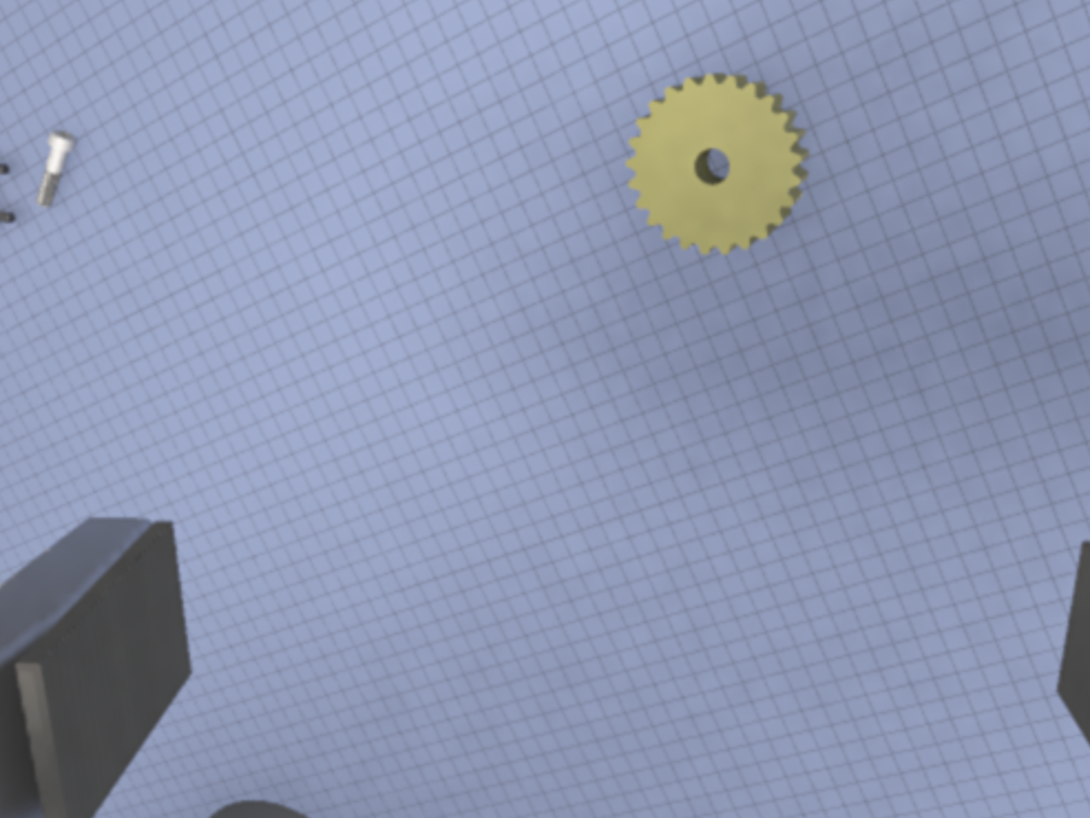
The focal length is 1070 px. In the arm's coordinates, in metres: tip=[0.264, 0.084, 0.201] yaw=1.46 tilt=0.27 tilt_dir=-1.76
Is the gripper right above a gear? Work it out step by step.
Gear: pixel (688, 171)
Going straight down, the gripper lands at: (836, 247)
Offset right in the picture ~ -0.046 m
Offset up in the picture ~ 0.025 m
Picture right, in the arm's axes = (cos(yaw), sin(yaw)) = (cos(1.46), sin(1.46)) = (0.111, 0.994)
Picture up, in the arm's axes = (-sin(yaw), cos(yaw)) = (-0.994, 0.111)
Move = offset right * picture right + offset up * picture up = -0.046 * (0.111, 0.994) + 0.025 * (-0.994, 0.111) = (-0.030, -0.043) m
Target = tip + move = (0.264, 0.084) + (-0.030, -0.043) = (0.234, 0.041) m
Distance to move = sqrt((-0.030)**2 + (-0.043)**2) = 0.052 m
Lined up (within 0.02 m)? 0.052 >= 0.02, so no
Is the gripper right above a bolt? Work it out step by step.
Bolt: pixel (54, 164)
Going straight down, the gripper lands at: (836, 247)
Offset right in the picture ~ -0.300 m
Offset up in the picture ~ 0.012 m
Picture right, in the arm's axes = (cos(yaw), sin(yaw)) = (cos(1.46), sin(1.46)) = (0.111, 0.994)
Picture up, in the arm's axes = (-sin(yaw), cos(yaw)) = (-0.994, 0.111)
Move = offset right * picture right + offset up * picture up = -0.300 * (0.111, 0.994) + 0.012 * (-0.994, 0.111) = (-0.045, -0.297) m
Target = tip + move = (0.264, 0.084) + (-0.045, -0.297) = (0.219, -0.213) m
Distance to move = sqrt((-0.045)**2 + (-0.297)**2) = 0.300 m
Lined up (within 0.02 m)? 0.300 >= 0.02, so no
